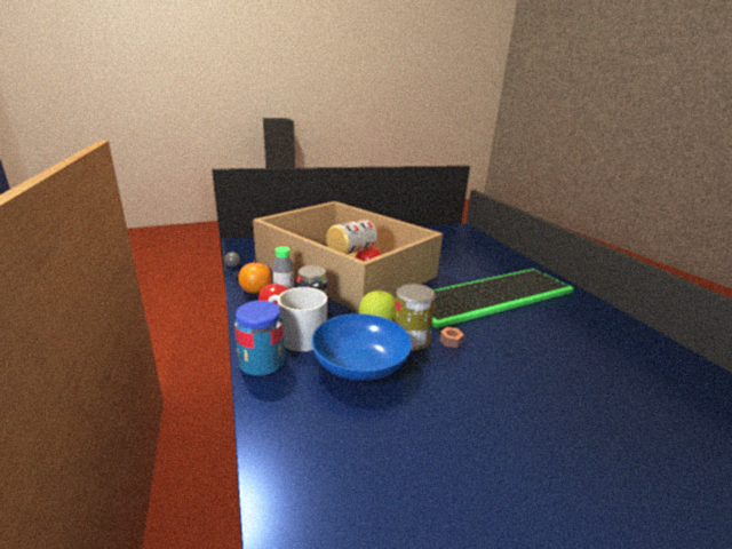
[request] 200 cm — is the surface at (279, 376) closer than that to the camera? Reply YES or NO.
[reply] YES
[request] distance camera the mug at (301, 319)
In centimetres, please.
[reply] 72.9
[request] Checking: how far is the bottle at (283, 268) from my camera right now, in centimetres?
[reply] 89.0
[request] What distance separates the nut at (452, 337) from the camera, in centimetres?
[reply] 78.6
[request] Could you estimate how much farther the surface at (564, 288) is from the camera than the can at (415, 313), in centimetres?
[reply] 28.9
